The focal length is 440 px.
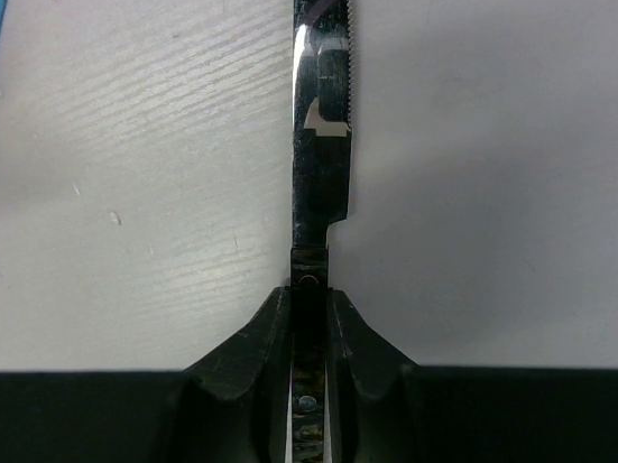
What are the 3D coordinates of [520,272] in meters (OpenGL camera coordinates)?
(0.068, -0.013, -0.141)

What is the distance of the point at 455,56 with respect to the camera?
0.123 metres

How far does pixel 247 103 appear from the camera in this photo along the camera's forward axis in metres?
0.131

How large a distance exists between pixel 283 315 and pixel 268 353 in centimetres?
2.7

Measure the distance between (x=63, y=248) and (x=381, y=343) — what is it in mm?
116

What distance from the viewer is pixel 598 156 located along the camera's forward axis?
0.128m

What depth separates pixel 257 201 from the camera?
0.140 metres

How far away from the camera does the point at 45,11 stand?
0.416 feet

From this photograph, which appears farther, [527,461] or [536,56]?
[536,56]

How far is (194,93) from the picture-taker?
13.1 centimetres

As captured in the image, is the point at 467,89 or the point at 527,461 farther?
the point at 467,89

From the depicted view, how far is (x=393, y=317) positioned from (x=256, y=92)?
0.085 metres

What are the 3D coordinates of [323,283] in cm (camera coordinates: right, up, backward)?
(0.5, -1.6, -14.0)

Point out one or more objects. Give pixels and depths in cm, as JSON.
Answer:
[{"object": "knife", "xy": [323, 139], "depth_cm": 12.9}]

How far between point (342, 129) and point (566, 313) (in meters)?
0.095

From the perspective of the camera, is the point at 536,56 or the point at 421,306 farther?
the point at 421,306

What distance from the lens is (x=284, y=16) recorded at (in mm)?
123

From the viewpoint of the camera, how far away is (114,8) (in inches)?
4.94
